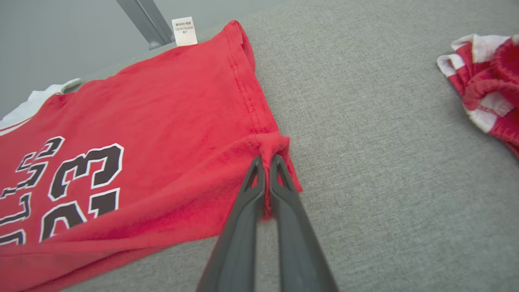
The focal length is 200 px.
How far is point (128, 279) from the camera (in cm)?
13.6
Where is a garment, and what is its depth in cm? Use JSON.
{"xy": [125, 162], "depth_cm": 17.6}
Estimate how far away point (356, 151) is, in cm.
14.5
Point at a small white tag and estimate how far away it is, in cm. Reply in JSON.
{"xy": [184, 33], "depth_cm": 24.4}
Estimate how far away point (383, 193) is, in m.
0.129
